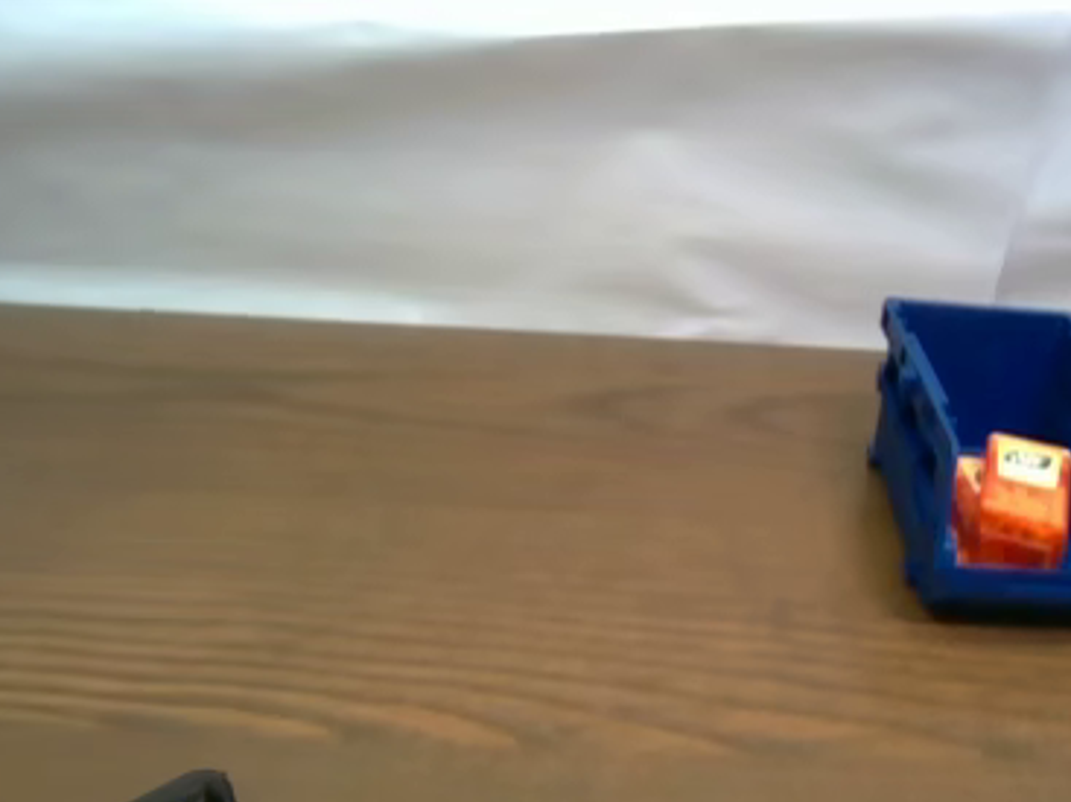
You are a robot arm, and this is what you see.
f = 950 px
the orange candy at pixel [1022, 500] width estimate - 47 mm
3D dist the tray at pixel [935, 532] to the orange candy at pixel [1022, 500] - 40 mm
